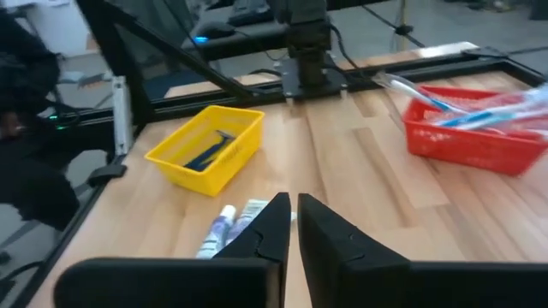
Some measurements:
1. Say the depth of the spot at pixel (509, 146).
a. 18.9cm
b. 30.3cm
b.
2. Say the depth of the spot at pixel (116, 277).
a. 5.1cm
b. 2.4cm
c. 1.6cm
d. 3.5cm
d.
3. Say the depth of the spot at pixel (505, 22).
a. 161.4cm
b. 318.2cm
b.
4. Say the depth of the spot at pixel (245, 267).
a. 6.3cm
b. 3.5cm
b.
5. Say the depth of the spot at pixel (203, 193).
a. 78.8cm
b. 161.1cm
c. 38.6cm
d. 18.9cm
c.
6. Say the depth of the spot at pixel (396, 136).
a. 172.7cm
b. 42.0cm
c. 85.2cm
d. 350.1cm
b.
